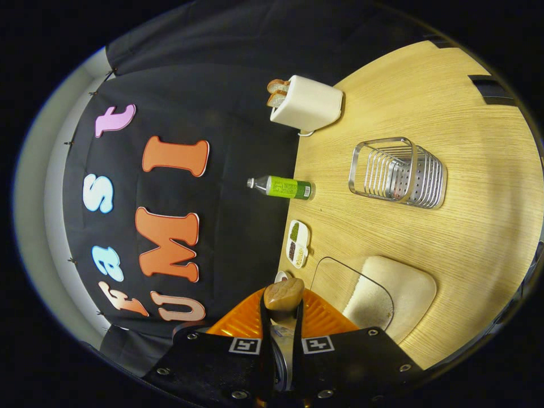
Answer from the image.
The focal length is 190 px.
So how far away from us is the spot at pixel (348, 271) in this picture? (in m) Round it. 0.35
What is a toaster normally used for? It is used to brown slices of bread with heat.
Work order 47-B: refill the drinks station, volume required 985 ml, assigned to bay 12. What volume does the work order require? 985 ml
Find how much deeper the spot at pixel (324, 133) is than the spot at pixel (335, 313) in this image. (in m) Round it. 0.45
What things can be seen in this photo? Bottle, wire basket, white toaster, bread, cutting board, small divided dish, colourful letters, black cloth, wooden table, gripper
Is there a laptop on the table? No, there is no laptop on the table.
